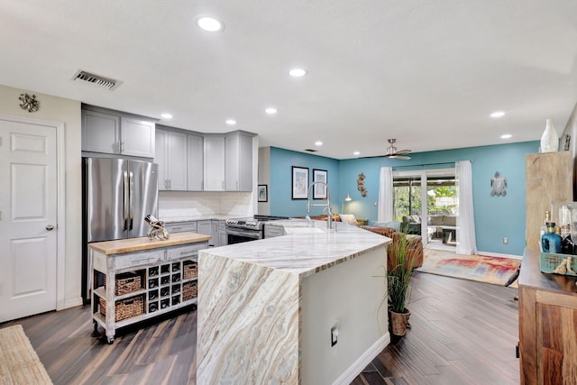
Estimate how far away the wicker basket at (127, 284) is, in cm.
258.0
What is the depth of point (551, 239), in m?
1.81
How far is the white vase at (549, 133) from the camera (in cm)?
284.8
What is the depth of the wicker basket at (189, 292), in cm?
304.5
